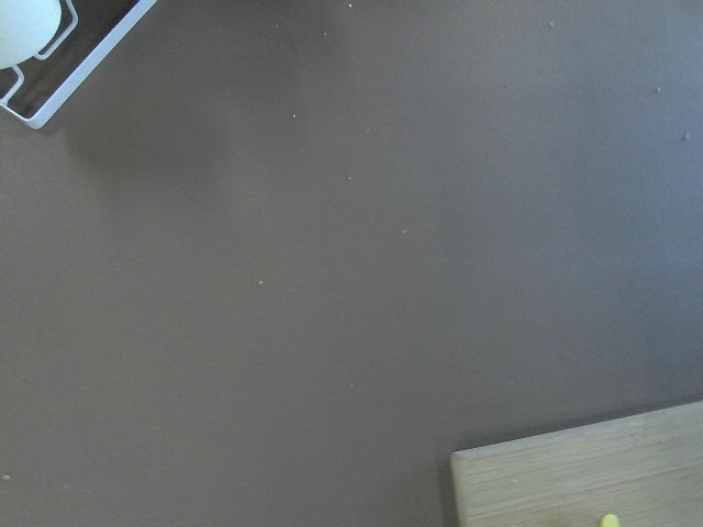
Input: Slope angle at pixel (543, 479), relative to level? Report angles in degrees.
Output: 1
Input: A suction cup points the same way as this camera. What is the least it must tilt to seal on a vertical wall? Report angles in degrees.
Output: 76
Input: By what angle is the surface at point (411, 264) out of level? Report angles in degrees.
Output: 0
